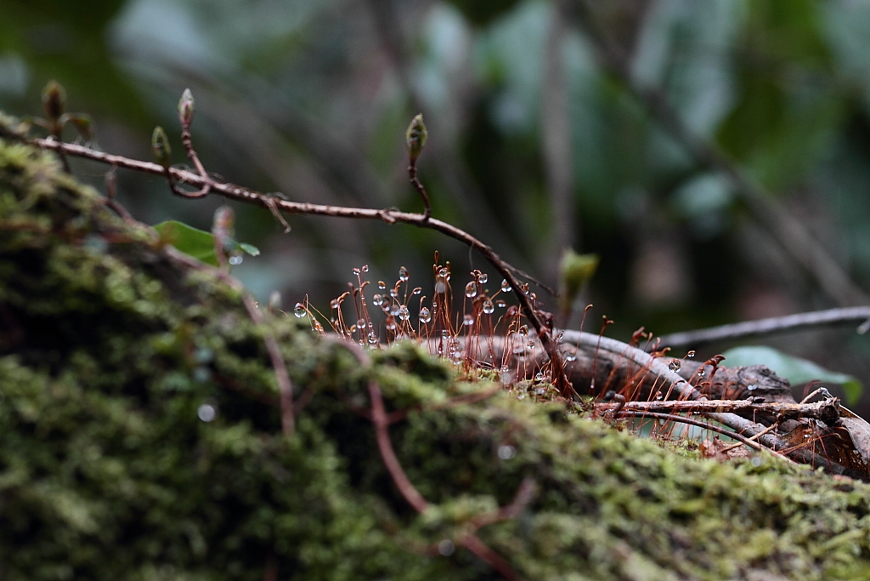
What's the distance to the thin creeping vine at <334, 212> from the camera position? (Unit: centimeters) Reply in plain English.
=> Close to 21 cm.
